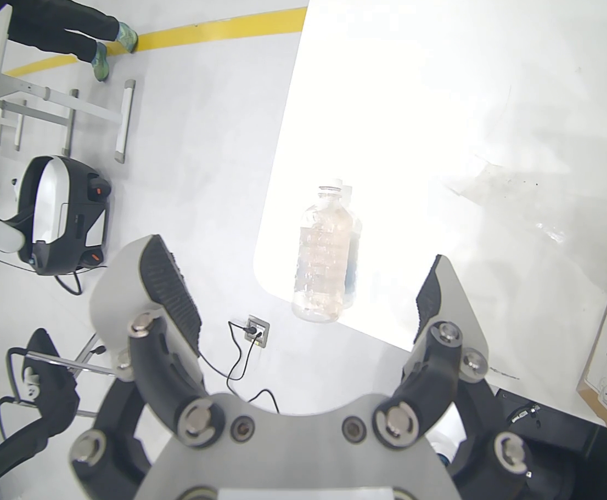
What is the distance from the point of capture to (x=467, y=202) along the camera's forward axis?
11.73 inches

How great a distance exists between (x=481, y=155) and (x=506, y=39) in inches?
5.24

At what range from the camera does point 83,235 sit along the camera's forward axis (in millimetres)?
1445

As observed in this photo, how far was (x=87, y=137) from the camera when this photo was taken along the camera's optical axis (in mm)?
1651

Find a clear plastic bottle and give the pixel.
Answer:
[324, 259]

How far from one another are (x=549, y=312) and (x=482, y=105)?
239 mm

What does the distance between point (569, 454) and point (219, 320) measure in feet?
4.11

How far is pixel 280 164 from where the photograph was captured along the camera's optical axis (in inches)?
15.64

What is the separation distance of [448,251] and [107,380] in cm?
217.4

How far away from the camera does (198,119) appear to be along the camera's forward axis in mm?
1258

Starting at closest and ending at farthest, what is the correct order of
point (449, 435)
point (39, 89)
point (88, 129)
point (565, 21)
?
point (565, 21) → point (449, 435) → point (39, 89) → point (88, 129)

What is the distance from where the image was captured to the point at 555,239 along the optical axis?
26.4 cm

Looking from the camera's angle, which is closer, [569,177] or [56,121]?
[569,177]

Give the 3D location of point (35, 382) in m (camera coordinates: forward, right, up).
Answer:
(1.149, -1.276, -0.635)

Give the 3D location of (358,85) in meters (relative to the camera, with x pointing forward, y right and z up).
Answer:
(0.340, 0.073, 0.219)

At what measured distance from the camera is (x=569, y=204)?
10.07 inches

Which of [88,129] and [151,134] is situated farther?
[88,129]

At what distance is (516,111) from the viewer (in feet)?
0.89
